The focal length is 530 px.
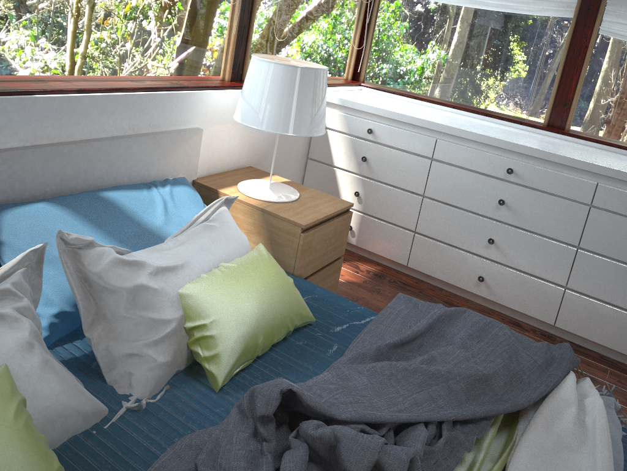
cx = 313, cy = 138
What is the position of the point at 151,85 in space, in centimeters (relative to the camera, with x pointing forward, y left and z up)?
(213, 65, 21)

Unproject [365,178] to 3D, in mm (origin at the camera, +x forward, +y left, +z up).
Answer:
(3069, -297, -228)

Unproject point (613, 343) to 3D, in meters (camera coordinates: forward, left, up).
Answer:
(2.48, -1.39, -0.95)

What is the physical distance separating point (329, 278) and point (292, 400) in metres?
1.24

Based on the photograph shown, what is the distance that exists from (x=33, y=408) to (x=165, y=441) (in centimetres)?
30

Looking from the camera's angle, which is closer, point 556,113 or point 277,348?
point 277,348

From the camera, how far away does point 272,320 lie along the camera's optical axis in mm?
1567

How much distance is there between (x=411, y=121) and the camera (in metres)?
2.89

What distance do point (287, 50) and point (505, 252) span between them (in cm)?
159

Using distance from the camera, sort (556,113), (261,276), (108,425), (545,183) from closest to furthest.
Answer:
(108,425) → (261,276) → (545,183) → (556,113)

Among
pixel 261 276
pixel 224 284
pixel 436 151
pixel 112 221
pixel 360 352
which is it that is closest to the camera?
pixel 360 352

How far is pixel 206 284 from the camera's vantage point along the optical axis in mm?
1524

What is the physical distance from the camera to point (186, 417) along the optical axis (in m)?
1.30

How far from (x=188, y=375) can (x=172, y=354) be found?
0.29ft

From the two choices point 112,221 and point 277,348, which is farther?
point 112,221

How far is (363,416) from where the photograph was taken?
116cm

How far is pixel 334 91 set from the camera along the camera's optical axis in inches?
131

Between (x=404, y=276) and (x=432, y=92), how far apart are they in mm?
1246

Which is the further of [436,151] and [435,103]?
[435,103]

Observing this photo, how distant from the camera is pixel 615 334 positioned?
2.47 metres

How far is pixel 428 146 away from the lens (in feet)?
9.35

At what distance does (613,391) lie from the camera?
2.26 meters

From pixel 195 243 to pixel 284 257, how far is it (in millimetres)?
534
